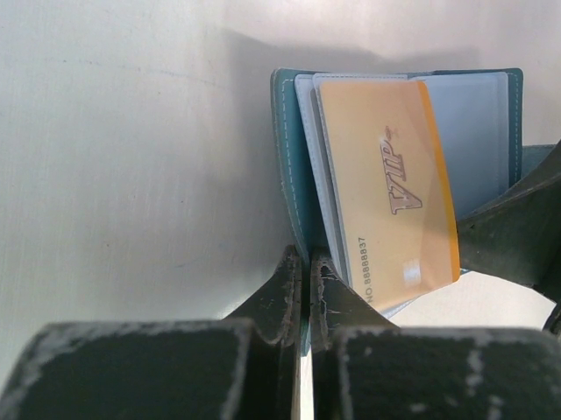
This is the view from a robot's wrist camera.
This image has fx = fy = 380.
the point at [311, 252] z distance from camera (cm) = 13.4
3D dist the point at [447, 142] to the point at [311, 252] (cm) = 8.1
point-to-point distance the point at [315, 194]–the point at [157, 85] (cm) = 6.2
